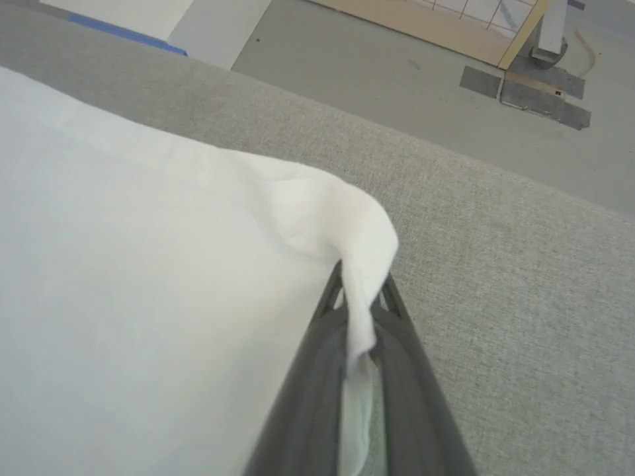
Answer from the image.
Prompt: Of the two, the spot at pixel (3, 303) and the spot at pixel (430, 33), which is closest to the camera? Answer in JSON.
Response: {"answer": "spot at pixel (3, 303)"}

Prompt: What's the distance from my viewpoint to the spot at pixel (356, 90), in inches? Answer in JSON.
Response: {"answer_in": 23.4}

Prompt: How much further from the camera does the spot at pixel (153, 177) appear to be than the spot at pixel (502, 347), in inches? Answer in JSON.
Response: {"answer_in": 1.2}

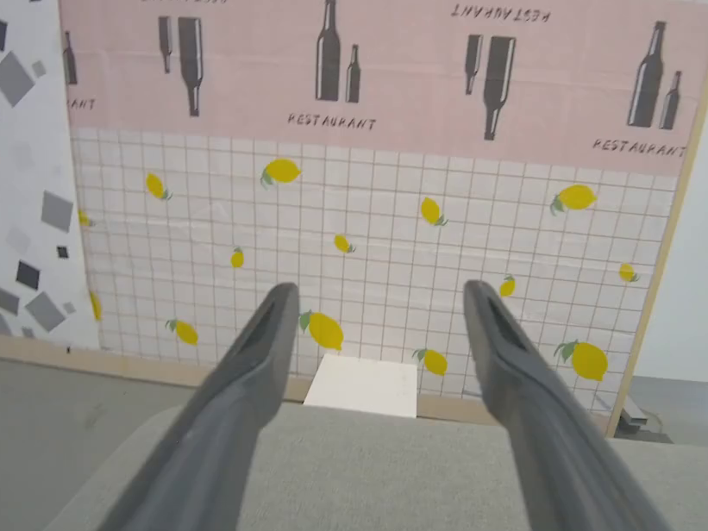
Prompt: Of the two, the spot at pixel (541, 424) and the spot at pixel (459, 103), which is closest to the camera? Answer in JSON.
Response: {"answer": "spot at pixel (541, 424)"}

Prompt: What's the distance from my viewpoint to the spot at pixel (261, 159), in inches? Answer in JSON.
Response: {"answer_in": 34.9}

